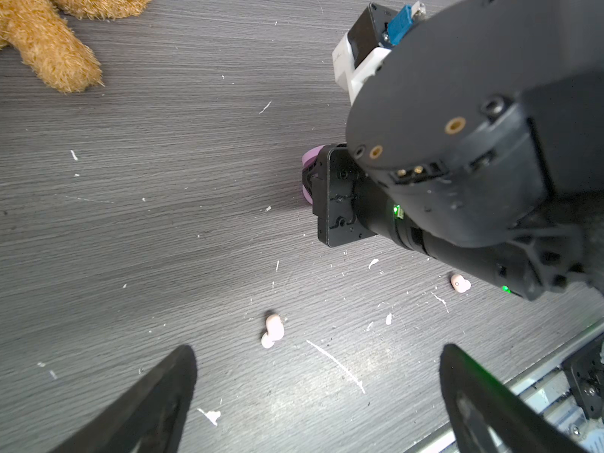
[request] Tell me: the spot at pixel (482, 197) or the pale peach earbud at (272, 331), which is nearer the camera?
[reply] spot at pixel (482, 197)
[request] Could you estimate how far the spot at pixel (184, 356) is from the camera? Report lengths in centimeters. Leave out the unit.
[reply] 9.4
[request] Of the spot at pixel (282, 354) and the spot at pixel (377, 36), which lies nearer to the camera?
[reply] spot at pixel (377, 36)
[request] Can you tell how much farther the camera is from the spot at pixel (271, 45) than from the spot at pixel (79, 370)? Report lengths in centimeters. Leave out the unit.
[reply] 11.4
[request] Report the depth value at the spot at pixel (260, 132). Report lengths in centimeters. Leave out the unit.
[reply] 29.3
